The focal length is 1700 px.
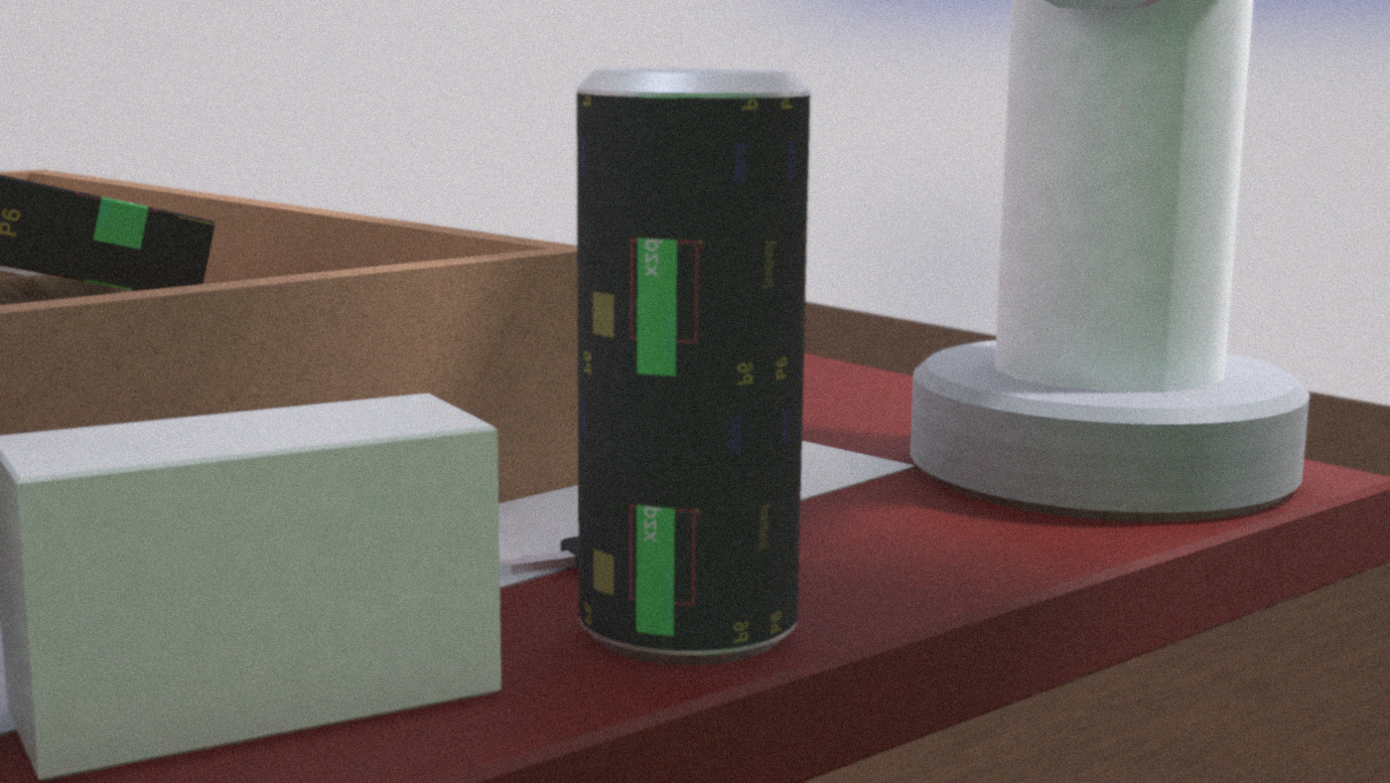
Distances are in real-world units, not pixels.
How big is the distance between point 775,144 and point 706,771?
13.8 centimetres

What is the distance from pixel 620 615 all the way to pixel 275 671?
82 mm

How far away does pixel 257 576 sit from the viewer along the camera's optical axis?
340 millimetres

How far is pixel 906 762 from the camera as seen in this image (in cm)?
242.4

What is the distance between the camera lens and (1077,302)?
0.527 metres

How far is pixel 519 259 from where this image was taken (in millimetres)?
513

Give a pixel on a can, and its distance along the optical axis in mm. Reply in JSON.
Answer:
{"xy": [690, 359], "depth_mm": 373}

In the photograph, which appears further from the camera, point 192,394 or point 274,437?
point 192,394

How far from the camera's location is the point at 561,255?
1.722 feet

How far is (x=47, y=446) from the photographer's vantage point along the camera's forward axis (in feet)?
1.110

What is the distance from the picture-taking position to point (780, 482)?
389 mm

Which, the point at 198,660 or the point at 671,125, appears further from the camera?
the point at 671,125

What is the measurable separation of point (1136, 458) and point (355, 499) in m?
0.255

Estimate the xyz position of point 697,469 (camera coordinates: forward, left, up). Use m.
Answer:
(0.378, -0.001, -0.017)

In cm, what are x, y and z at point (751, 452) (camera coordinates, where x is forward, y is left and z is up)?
(38.1, -1.3, -1.4)

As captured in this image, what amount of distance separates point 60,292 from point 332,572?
0.992 ft

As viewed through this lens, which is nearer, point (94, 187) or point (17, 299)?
point (17, 299)

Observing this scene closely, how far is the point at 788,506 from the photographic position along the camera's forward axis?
394mm
